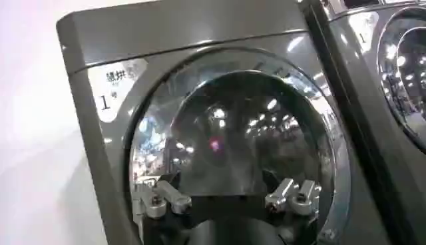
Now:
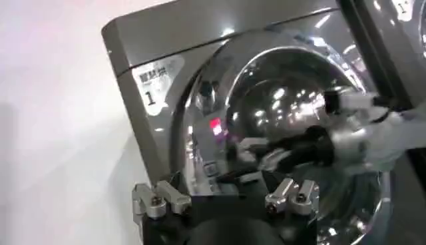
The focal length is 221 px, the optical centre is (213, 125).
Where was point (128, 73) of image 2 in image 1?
[83, 73]
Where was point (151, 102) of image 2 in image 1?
[105, 107]
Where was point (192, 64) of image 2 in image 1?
[154, 70]
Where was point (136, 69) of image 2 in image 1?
[92, 69]
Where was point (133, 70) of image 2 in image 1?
[89, 70]
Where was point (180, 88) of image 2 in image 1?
[139, 95]
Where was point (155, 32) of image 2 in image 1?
[118, 33]
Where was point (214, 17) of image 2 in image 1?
[184, 24]
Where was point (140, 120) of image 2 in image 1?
[92, 123]
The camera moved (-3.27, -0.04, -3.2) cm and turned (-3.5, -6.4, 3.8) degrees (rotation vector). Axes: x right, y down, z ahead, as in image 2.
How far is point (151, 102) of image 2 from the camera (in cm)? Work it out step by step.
In image 1: (105, 107)
Lens distortion: small
Corrected for the turn = (105, 107) rotated by (3.5, 6.4, -3.8) degrees = (132, 101)
Parallax in x = 132 − 151 = -19 px
Pixels from centre = 132 − 213 = -81 px
Depth = (focal length × move right − pixels from centre × move ahead) ÷ parallax = (221 × (-3.27) − (-81) × (-3.2)) ÷ (-19) = (-722.67 − 259.2) ÷ (-19) = -981.87 ÷ (-19) = 51.7 cm
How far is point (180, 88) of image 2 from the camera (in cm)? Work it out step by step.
In image 1: (139, 95)
Lens distortion: small
Corrected for the turn = (139, 95) rotated by (3.5, 6.4, -3.8) degrees = (163, 86)
Parallax in x = 163 − 180 = -17 px
Pixels from centre = 163 − 213 = -50 px
Depth = (focal length × move right − pixels from centre × move ahead) ÷ parallax = (221 × (-3.27) − (-50) × (-3.2)) ÷ (-17) = (-722.67 − 160) ÷ (-17) = -882.67 ÷ (-17) = 51.9 cm
